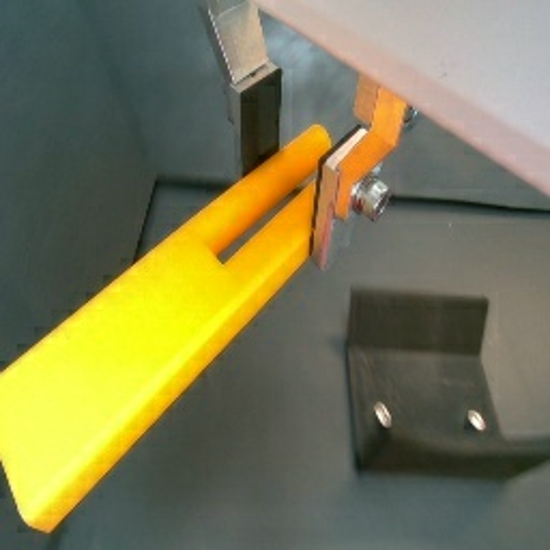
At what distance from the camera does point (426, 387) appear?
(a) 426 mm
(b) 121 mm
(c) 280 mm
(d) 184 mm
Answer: c
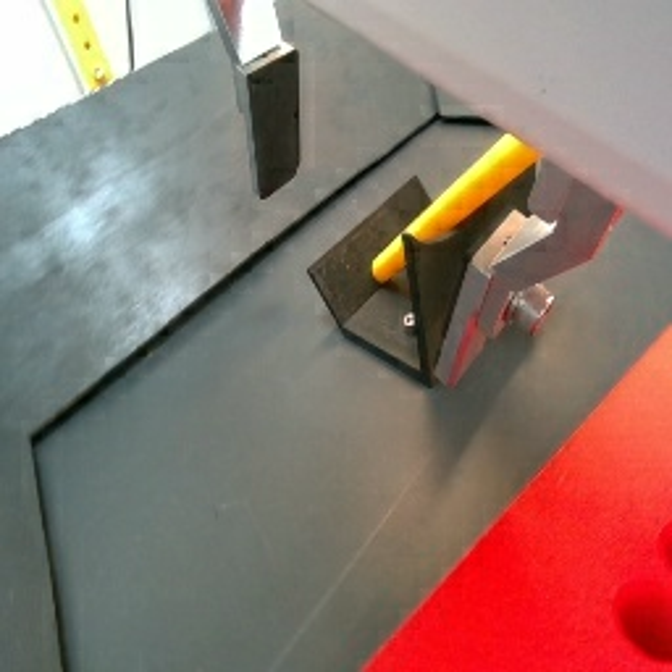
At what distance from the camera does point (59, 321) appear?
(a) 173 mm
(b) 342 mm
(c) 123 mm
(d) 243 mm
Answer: b
